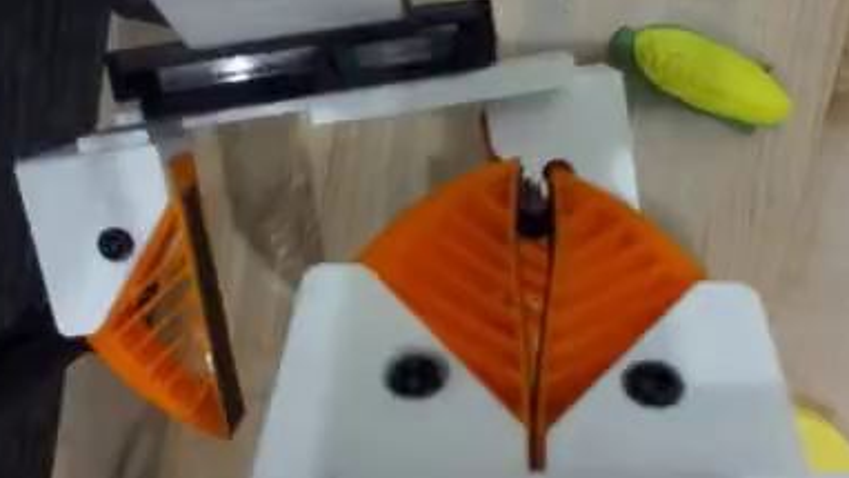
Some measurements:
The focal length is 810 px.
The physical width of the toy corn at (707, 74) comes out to 3.4 cm.
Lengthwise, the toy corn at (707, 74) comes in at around 9.4 cm.
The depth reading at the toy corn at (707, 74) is 38.0 cm.
